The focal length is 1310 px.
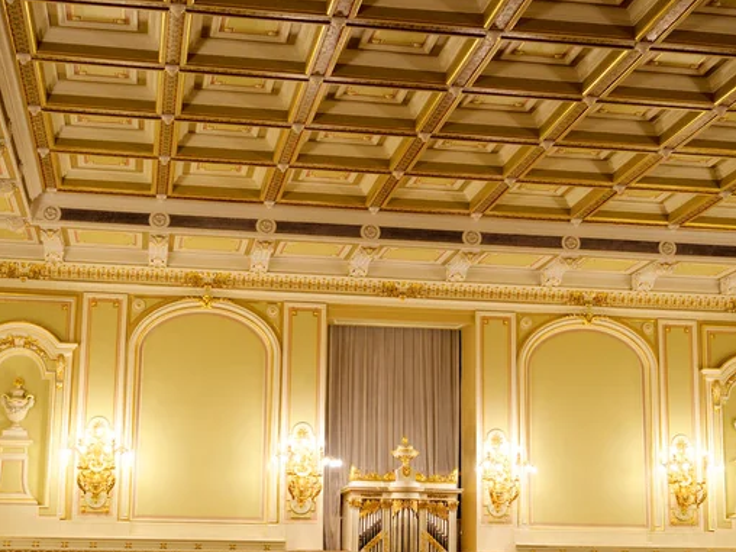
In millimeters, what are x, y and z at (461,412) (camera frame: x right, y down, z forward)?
(1384, 2017, 19412)

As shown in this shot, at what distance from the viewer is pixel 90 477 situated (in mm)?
16996

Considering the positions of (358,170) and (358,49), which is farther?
(358,170)

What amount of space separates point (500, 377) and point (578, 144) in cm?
581

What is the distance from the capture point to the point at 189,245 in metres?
17.2

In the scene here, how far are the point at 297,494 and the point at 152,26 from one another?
8041 millimetres

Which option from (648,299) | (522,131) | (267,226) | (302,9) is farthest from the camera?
(648,299)

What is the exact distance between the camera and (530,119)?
13367mm

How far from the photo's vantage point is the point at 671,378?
18855 mm

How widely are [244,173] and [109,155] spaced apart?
6.15ft

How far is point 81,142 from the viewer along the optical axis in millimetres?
13878

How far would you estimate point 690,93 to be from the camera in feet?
40.0

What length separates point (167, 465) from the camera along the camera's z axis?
1742 cm

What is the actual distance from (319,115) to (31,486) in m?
7.00

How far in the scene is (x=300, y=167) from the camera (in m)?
14.3

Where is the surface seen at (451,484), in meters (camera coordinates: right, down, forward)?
(1.15, 2.87, 18.02)

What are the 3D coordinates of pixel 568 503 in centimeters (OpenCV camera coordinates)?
(281, 318, 1831)

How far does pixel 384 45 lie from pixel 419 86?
48 cm

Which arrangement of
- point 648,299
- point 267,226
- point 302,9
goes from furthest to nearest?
point 648,299 > point 267,226 > point 302,9

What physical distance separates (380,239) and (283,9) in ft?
19.7

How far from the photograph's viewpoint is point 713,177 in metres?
14.9

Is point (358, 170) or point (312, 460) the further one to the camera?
point (312, 460)

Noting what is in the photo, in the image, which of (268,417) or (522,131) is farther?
(268,417)
